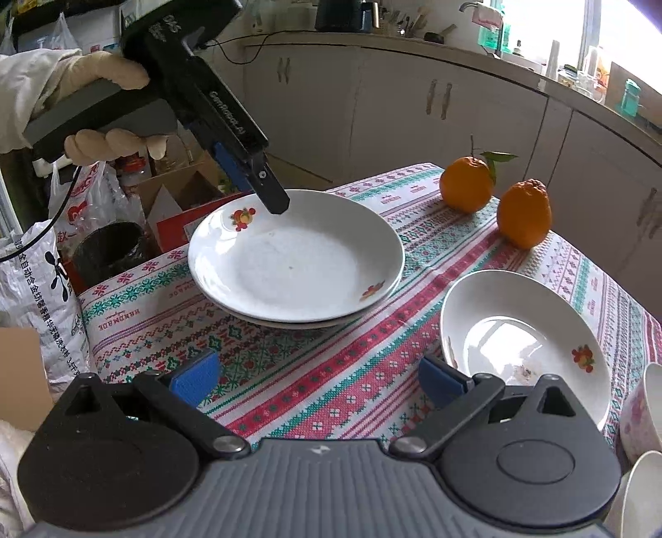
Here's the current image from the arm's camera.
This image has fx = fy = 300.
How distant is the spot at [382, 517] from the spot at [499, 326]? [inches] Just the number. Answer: 10.4
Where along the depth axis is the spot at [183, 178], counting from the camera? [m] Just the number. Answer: 0.953
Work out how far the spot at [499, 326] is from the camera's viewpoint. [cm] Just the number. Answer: 25.0
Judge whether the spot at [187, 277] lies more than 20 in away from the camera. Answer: No
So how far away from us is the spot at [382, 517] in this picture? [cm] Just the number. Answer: 3.8
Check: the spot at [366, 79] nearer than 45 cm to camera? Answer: No
